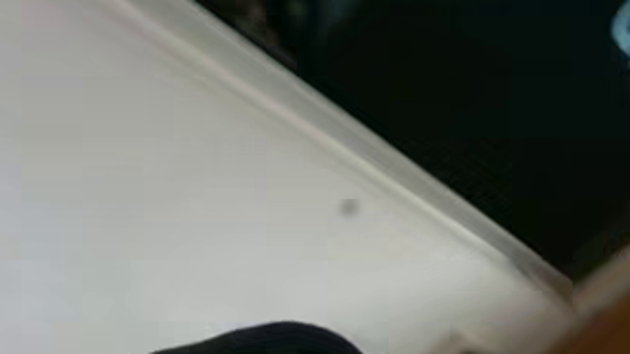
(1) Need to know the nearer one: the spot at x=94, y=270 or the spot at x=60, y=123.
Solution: the spot at x=60, y=123
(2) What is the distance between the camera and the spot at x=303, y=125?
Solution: 519 millimeters
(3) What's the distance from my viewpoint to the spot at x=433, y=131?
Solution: 640 millimeters
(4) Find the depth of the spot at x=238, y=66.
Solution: 471 millimeters
